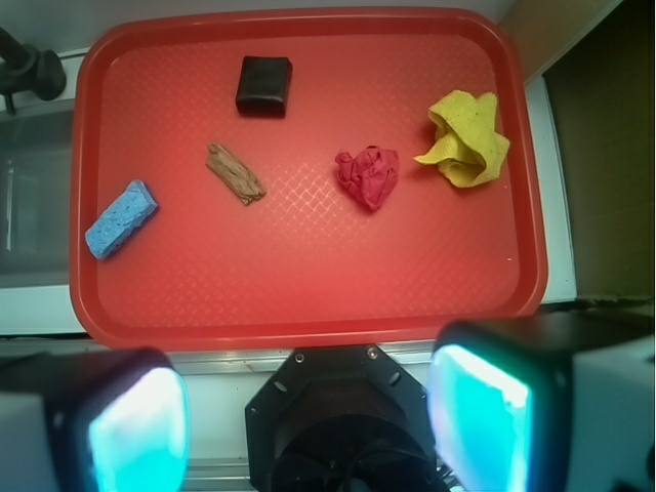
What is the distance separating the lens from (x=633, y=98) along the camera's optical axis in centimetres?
22.1

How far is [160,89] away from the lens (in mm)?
305

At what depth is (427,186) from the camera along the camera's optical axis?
30.3 centimetres

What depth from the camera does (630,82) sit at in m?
0.22

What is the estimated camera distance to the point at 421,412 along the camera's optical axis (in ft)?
0.83

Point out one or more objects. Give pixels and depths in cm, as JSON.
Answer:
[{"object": "red paper", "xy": [367, 175], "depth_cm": 27.5}, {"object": "brown paper wad", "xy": [236, 171], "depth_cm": 29.4}, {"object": "red tray", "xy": [306, 318], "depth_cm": 29.2}, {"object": "yellow paper wad", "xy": [467, 138], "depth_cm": 26.5}]

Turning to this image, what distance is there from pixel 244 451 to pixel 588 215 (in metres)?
0.37

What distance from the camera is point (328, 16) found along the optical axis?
0.976 ft

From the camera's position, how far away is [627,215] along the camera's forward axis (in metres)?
0.24

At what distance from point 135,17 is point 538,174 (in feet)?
1.33

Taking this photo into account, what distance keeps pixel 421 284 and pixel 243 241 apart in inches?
6.33

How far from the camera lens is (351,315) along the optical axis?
0.961ft

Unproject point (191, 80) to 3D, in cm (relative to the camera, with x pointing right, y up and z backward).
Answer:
(-11.2, 15.9, -30.7)

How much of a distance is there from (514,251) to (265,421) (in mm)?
259

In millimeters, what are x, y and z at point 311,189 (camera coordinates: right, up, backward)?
(0, 55, -300)
